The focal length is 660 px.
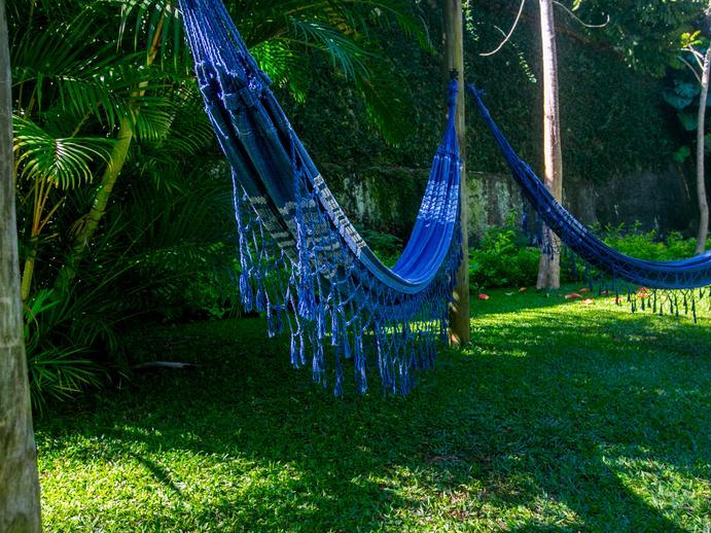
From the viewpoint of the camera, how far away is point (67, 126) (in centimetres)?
228

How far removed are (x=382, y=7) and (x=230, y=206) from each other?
3.34 feet

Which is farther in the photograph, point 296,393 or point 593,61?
point 593,61

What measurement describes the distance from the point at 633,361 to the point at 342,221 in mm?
1870

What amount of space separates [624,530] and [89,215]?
2.05 m

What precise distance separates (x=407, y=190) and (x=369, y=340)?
130 inches

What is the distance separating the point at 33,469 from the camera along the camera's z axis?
0.85 meters

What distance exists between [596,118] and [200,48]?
8632mm

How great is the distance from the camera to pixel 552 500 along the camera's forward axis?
1.57m

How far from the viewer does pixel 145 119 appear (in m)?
2.12

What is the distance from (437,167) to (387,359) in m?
1.06

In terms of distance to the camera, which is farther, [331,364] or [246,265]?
[331,364]

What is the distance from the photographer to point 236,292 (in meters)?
3.26

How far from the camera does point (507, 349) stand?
3.23 m

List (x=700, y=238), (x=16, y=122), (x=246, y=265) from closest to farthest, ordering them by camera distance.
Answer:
(x=246, y=265), (x=16, y=122), (x=700, y=238)

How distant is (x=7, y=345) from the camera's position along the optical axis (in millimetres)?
810

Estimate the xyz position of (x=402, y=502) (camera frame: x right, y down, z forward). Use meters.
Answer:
(0.12, 0.57, 1.61)

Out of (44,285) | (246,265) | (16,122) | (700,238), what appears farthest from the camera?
(700,238)

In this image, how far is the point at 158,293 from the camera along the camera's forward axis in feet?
9.58

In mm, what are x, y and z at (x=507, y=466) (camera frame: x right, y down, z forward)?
(418, 547, 1794)

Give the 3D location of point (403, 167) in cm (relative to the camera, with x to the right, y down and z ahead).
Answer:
(49, -99, 657)

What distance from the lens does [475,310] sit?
15.2 ft

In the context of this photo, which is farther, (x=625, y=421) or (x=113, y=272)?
(x=113, y=272)
